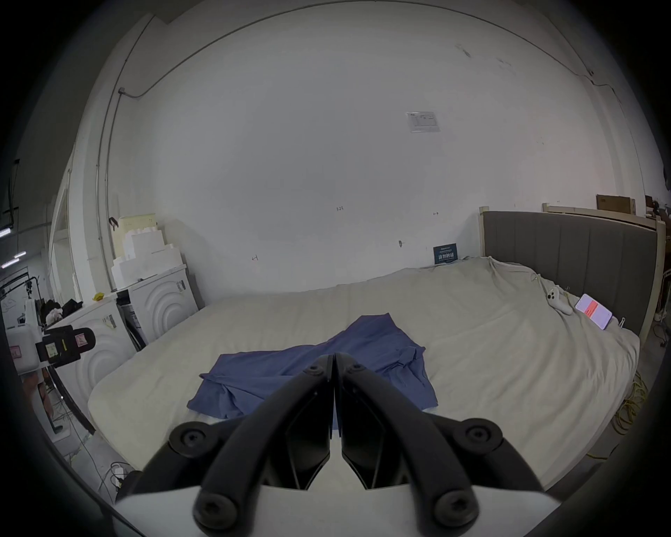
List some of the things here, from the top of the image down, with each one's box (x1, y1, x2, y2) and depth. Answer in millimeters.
white paper sign: [407, 112, 440, 133], 1015 mm
blue cloth: [187, 313, 438, 419], 460 mm

